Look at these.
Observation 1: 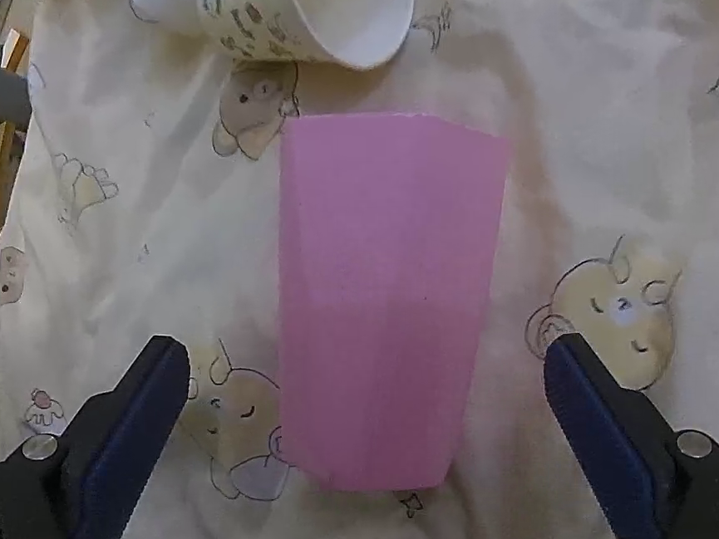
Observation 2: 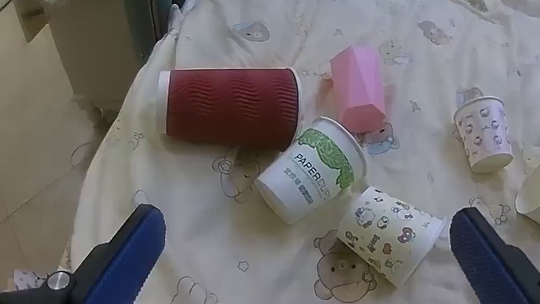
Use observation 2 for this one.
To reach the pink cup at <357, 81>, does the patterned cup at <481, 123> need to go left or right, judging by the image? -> left
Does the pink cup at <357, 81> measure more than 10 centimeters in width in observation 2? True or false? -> false
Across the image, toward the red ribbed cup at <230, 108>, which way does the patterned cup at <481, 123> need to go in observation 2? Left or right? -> left
